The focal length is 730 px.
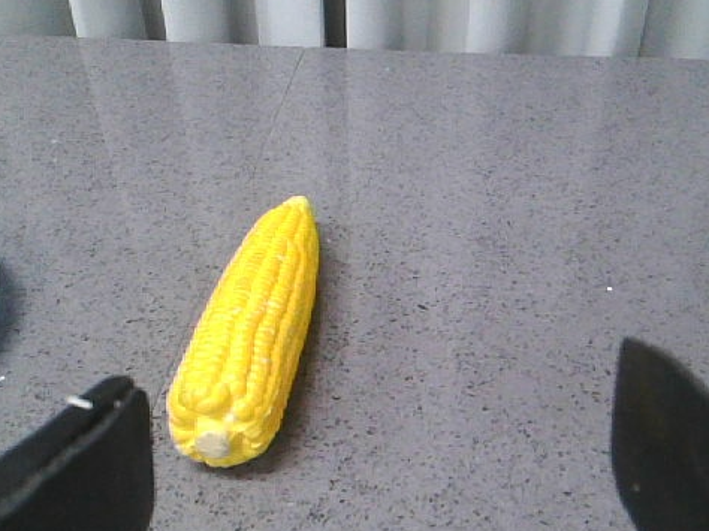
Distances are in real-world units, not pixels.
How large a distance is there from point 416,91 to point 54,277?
1.077 feet

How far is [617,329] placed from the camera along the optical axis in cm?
38.8

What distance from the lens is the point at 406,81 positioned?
62.8 centimetres

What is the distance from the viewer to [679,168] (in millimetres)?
513

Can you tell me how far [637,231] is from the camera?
1.492 feet

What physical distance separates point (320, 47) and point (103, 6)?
20.9 centimetres

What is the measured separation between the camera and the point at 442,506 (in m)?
0.31

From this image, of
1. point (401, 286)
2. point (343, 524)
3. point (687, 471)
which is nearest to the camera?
point (687, 471)

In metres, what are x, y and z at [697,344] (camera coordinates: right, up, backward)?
(0.176, -0.040, -0.378)

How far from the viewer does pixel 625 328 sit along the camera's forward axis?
1.276 feet

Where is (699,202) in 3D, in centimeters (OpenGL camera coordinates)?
(22.6, 4.1, -47.9)

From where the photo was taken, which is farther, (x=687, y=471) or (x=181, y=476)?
(x=181, y=476)

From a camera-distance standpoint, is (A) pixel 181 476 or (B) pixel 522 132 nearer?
(A) pixel 181 476

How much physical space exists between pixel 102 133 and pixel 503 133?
30.3 cm

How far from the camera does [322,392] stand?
1.172 ft

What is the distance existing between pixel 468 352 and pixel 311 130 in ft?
0.83

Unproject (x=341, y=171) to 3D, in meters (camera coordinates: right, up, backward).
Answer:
(-0.009, 0.066, -0.514)

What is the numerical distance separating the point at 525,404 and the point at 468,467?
46 mm

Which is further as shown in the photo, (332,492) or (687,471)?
(332,492)

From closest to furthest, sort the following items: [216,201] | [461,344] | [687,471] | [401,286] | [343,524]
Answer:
[687,471]
[343,524]
[461,344]
[401,286]
[216,201]

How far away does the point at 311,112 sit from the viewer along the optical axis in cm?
58.3

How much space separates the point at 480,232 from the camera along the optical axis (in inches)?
17.93

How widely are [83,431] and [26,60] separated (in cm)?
65.6
